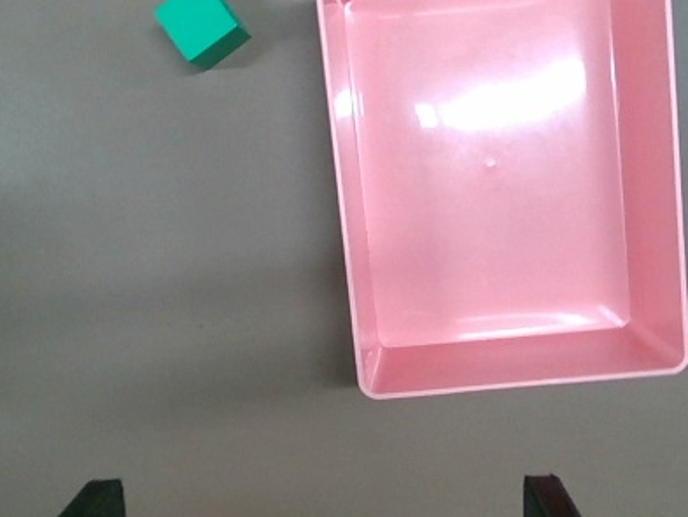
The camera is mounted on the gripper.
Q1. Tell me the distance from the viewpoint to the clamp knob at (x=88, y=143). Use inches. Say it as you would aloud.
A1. not in the image

Q2. What distance separates the pink tray at (x=506, y=361) from the camera (inches)? Say it as you would aloud.
A2. twenty-one inches

